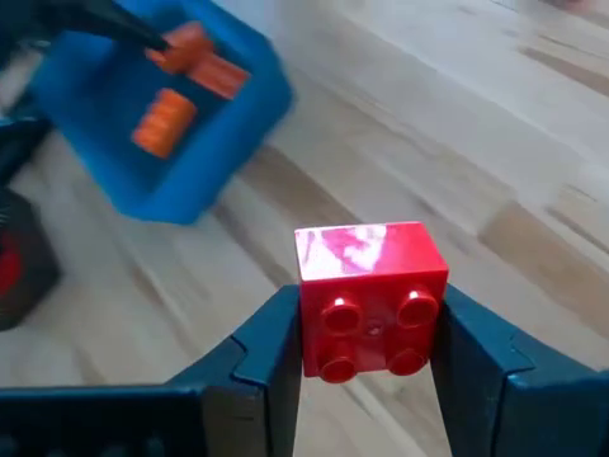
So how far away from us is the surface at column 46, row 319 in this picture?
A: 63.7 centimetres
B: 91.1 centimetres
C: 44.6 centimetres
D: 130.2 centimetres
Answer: C
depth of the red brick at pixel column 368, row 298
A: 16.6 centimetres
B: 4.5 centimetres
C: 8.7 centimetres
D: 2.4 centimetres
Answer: C
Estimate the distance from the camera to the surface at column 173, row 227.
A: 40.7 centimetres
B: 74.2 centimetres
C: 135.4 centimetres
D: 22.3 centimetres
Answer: A
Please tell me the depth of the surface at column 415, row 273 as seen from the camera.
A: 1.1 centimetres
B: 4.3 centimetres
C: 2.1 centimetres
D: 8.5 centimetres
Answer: D
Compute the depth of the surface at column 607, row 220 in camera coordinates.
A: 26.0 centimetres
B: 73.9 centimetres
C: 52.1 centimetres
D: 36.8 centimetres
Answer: A
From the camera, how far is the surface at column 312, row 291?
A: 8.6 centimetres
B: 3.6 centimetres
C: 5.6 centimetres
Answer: A
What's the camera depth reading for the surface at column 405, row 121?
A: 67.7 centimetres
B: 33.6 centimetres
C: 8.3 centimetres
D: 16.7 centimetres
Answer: B
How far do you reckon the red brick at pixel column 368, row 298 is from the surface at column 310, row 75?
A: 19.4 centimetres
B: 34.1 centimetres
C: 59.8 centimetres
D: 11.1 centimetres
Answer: B
